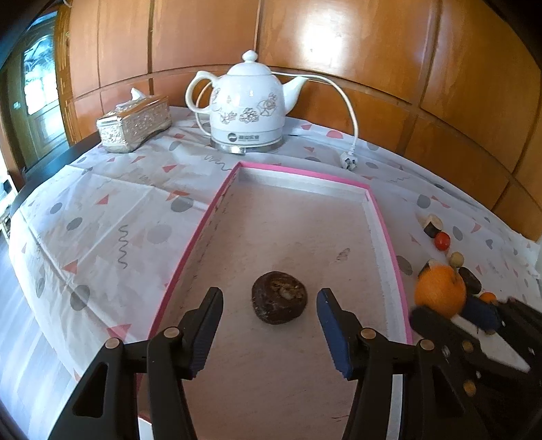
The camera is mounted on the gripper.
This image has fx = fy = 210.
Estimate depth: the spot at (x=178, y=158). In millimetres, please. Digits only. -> 348
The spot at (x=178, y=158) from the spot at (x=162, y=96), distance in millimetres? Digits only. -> 243
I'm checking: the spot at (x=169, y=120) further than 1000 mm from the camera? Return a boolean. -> False
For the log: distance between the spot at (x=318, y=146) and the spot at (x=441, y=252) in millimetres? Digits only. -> 320
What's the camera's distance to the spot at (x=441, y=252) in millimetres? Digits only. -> 242
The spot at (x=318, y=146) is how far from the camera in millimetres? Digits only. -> 429
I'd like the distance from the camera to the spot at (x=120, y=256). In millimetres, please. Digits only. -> 184
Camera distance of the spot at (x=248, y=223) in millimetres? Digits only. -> 233
